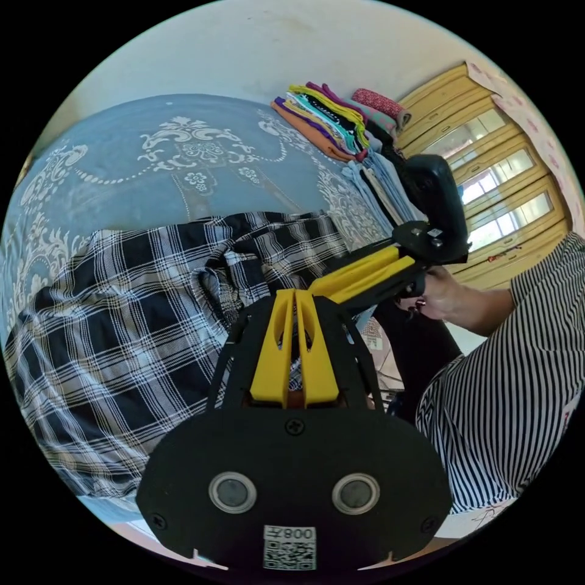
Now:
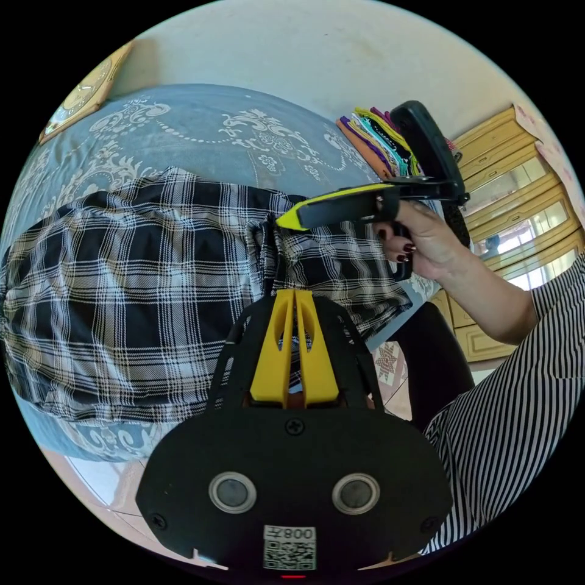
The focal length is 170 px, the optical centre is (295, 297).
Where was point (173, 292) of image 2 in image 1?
[144, 372]
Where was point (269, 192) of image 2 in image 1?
[202, 223]
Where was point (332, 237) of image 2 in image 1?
[284, 251]
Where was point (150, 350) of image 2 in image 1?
[151, 426]
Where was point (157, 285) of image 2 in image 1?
[129, 369]
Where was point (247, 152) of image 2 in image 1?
[172, 176]
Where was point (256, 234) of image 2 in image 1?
[203, 279]
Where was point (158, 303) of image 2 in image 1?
[137, 386]
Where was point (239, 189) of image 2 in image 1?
[169, 231]
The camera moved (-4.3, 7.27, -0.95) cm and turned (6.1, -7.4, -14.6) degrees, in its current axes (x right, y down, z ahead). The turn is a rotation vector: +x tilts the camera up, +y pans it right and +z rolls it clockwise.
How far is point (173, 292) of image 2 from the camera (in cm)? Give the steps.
In image 1: (144, 372)
Lens distortion: too large to triangulate
Estimated depth ≈ 18.8 cm
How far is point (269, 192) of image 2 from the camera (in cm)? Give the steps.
In image 1: (202, 223)
Lens distortion: too large to triangulate
Estimated depth ≈ 29.7 cm
